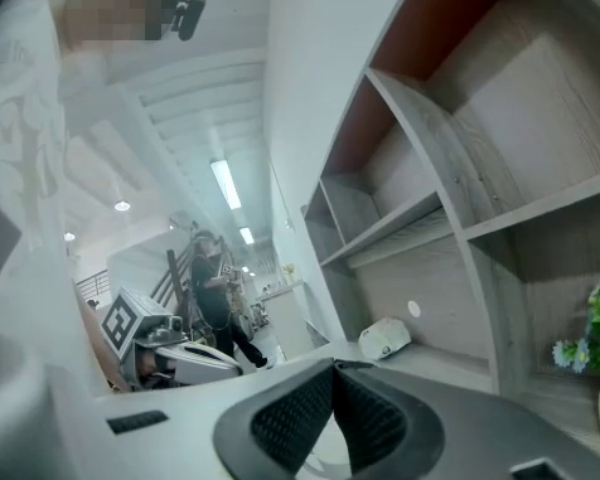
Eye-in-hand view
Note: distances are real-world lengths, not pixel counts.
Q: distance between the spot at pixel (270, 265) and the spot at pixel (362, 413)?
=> 409 cm
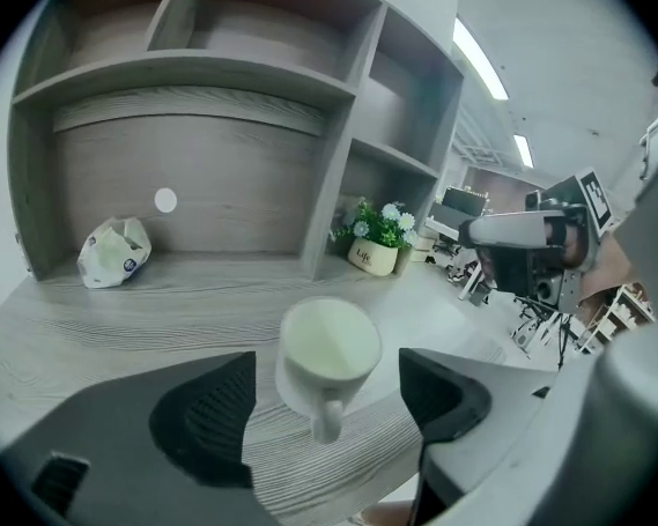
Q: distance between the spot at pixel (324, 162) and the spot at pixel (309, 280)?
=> 23 cm
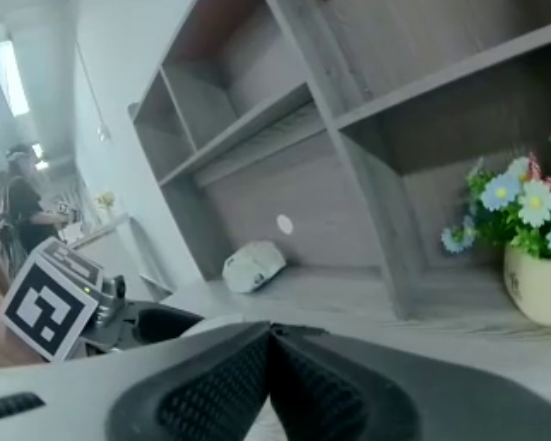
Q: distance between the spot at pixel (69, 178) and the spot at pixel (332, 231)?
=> 398 cm
